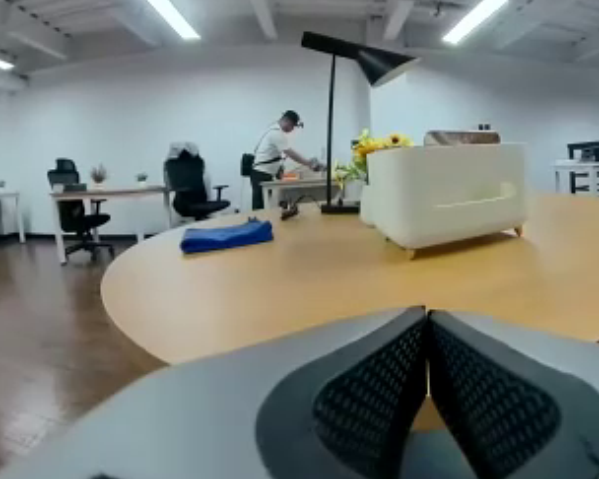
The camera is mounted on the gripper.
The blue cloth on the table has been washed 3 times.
What's the camera depth reading for the spot at <450, 196> in m?
0.30
How far do you reckon the spot at <314, 119> is from the spot at <450, 196> in m?
3.62
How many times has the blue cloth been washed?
The blue cloth has been washed 3 times.
what depth is the spot at <598, 245> at
(Unit: m)
0.22
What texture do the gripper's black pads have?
A dimpled grid pattern
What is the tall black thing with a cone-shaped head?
It is a desk lamp.
What distance separates the spot at <343, 209> from the camera in m?
0.74
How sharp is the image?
Somewhat soft and blurry
